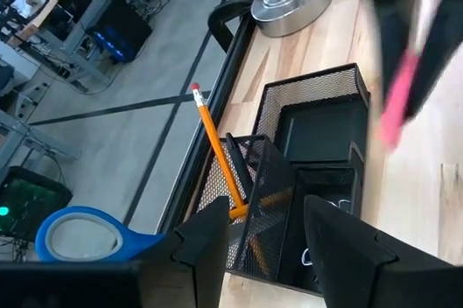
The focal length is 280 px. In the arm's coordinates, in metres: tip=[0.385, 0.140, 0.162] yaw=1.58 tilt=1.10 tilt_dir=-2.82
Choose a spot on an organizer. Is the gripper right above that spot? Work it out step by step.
Organizer: pixel (316, 166)
Where the gripper would land: (365, 295)
Offset right in the picture ≈ -0.006 m
Offset up in the picture ≈ 0.093 m
Picture right, in the arm's axes = (cos(yaw), sin(yaw)) = (cos(1.58), sin(1.58)) = (-0.009, 1.000)
Picture up, in the arm's axes = (-sin(yaw), cos(yaw)) = (-1.000, -0.009)
Move = offset right · picture right + offset up · picture up = -0.006 · (-0.009, 1.000) + 0.093 · (-1.000, -0.009) = (-0.093, -0.007) m
New position = tip + move = (0.385, 0.140) + (-0.093, -0.007) = (0.292, 0.133) m
Distance to move = √((-0.093)² + (-0.007)²) = 0.093 m
Lined up (within 0.02 m)? 0.093 ≥ 0.02, so no
